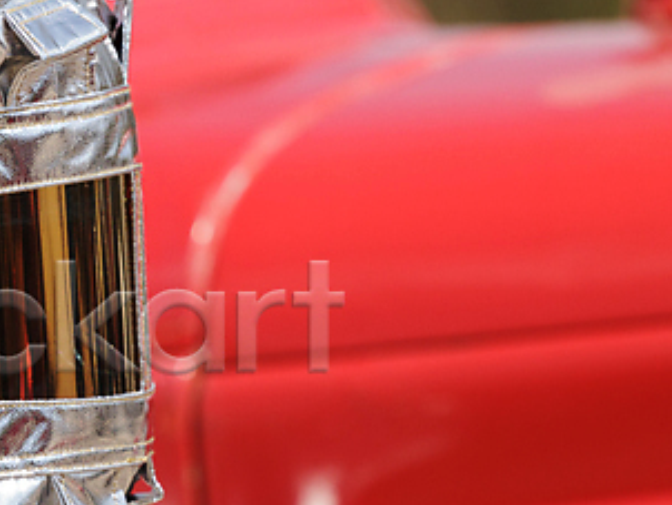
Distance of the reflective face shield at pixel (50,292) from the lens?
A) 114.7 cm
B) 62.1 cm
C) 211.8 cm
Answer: A
